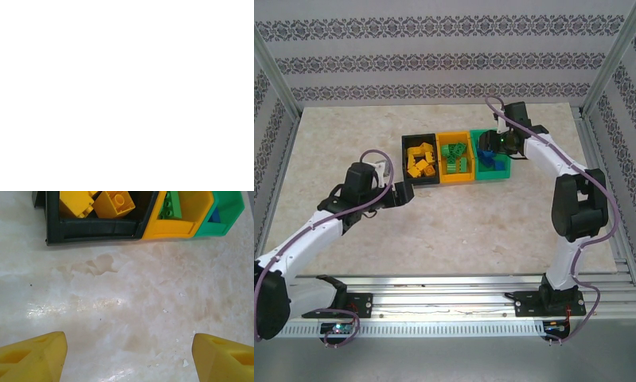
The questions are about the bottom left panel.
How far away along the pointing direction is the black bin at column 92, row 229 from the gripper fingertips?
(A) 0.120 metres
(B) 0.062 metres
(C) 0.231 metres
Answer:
(A)
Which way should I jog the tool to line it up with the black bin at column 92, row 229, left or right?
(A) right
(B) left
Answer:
(B)
